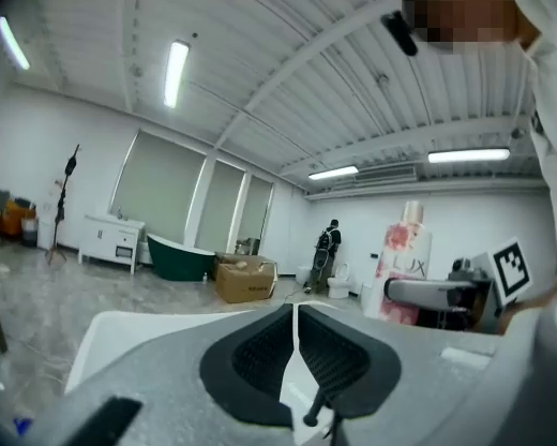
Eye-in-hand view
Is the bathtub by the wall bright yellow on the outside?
No, it's dark green.
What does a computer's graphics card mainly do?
It renders images for the display.
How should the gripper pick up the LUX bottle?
Grip it gently around the middle of its body and keep it upright so it doesn't tip or leak.
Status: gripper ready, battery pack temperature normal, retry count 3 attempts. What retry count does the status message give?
The status message gives a retry count of 3 attempts.
how far apart the bottle located at (405, 267) and the point at (352, 309)
3.17m.
Estimate depth: the person located at (327, 247).
3.71m.
Tell me the distance from the camera to the bottle located at (405, 267).
0.16m.
Find the distance between the point at (185, 309) and the camera.
1.76m.
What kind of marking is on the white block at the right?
A black-and-white square marker code.
